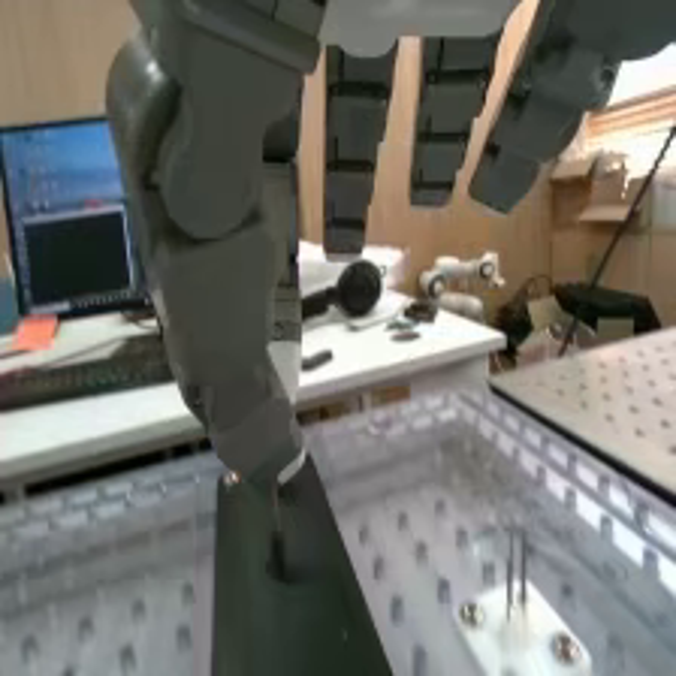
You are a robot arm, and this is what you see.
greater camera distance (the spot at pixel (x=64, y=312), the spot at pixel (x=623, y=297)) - The spot at pixel (x=623, y=297)
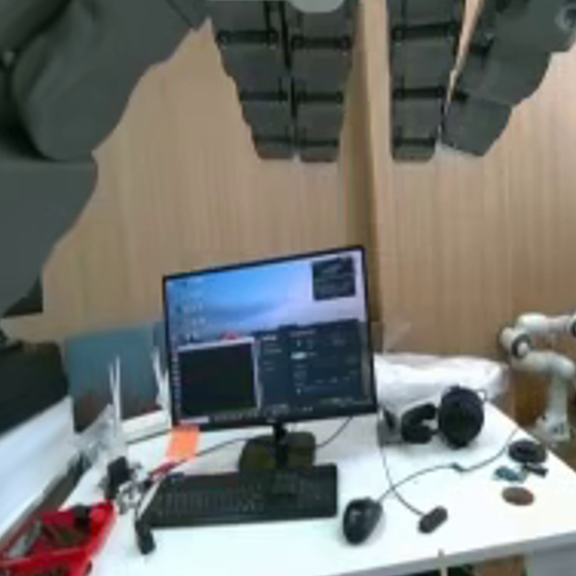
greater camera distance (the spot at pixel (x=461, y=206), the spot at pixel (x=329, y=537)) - The spot at pixel (x=461, y=206)
